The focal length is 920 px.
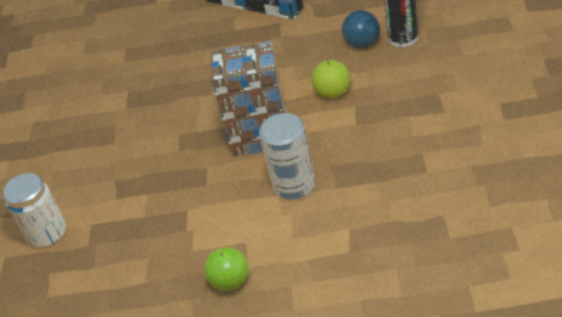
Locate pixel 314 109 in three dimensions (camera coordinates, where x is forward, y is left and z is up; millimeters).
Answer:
(1515, -55, 81)

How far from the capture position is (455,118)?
1.443 m

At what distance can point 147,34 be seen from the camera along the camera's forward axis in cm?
174.2

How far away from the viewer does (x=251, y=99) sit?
1.384 metres

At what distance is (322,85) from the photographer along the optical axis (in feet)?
4.889

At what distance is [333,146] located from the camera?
1.444 m

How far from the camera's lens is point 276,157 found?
131.4 cm

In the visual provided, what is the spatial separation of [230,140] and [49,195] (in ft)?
0.934

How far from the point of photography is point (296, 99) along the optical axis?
1540 mm

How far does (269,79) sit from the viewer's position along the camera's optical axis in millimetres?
1360

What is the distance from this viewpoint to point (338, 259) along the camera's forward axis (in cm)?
128.1

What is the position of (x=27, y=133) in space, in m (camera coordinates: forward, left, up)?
(1.592, 0.433, 0.042)

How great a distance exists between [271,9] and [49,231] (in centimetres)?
60.6

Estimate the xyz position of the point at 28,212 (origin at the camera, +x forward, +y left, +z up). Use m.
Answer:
(1.335, 0.362, -0.078)
